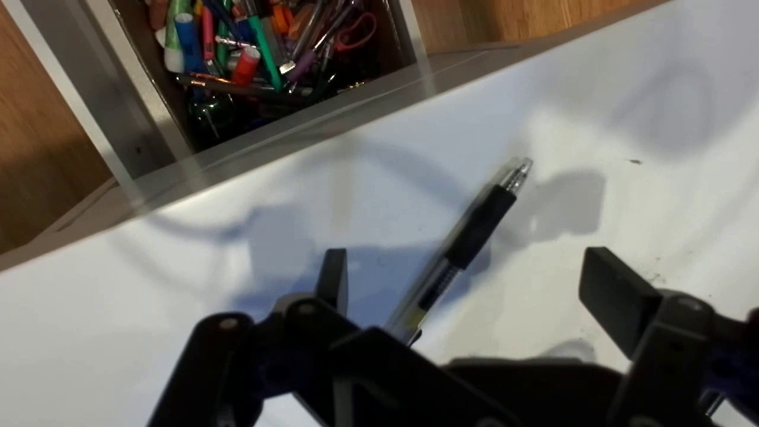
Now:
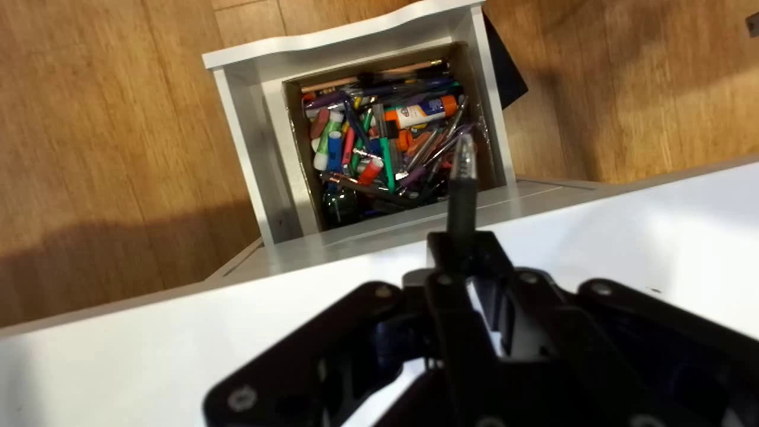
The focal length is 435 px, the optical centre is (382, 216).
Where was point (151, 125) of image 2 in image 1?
out of view
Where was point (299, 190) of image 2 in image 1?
[155, 104]
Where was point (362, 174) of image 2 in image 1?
[235, 71]
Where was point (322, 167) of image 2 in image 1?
[179, 68]
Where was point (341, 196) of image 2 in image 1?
[213, 104]
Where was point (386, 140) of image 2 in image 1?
[257, 20]
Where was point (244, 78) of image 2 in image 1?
out of view
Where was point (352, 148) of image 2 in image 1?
[214, 36]
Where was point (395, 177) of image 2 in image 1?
[279, 70]
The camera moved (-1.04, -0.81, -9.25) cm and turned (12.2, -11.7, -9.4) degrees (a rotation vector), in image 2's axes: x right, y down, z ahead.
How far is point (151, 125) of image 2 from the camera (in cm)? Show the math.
Same point in image 1: out of view, so can't triangulate
Depth ≈ 95.4 cm
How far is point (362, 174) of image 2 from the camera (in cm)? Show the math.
Same point in image 1: (235, 71)
Lens distortion: small
Corrected for the turn = (235, 71) rotated by (-12.2, 11.7, 9.4) degrees = (349, 159)
Parallax in y = 159 - 174 = -15 px
Pixels from centre = 159 - 216 = -57 px
Depth = (focal length × move down - pixels from centre × move ahead) / parallax = (435 × (-0.81) - (-57) × (-9.25)) / (-15) = (-352.35 - 527.25) / (-15) = -879.6 / (-15) = 58.6 cm
